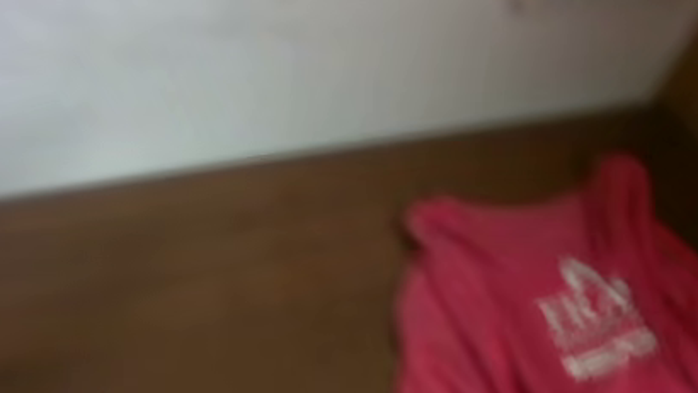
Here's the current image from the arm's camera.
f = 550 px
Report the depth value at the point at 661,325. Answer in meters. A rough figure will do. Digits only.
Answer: 0.43
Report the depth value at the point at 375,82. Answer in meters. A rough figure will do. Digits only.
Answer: 0.48
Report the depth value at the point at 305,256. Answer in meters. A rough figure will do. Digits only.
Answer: 0.46
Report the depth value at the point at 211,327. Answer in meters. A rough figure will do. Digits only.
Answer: 0.41
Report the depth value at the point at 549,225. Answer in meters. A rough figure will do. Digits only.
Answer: 0.49
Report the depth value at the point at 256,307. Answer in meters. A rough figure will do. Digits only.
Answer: 0.42
